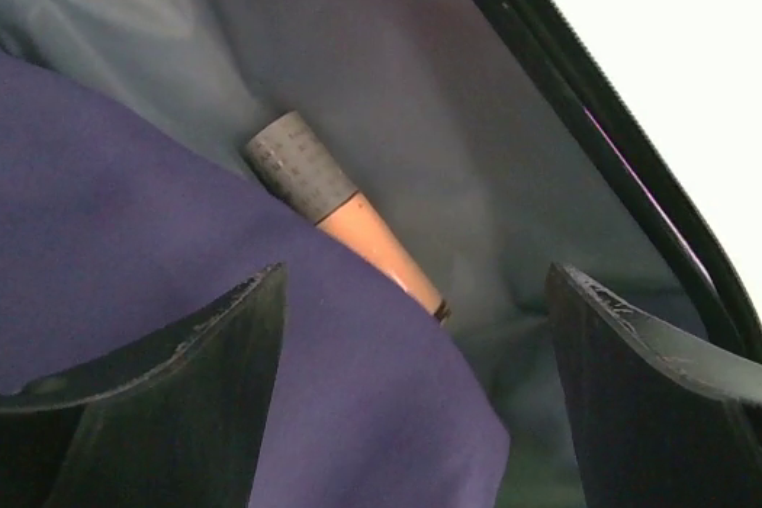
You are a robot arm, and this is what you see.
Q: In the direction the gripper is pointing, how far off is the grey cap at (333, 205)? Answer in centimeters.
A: The grey cap at (333, 205) is 7.2 cm ahead.
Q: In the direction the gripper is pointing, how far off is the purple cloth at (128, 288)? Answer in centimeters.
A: The purple cloth at (128, 288) is 1.6 cm ahead.
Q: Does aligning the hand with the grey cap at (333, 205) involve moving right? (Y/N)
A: N
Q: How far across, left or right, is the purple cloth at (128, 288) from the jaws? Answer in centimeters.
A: Best guess: 9.7 cm to the left.
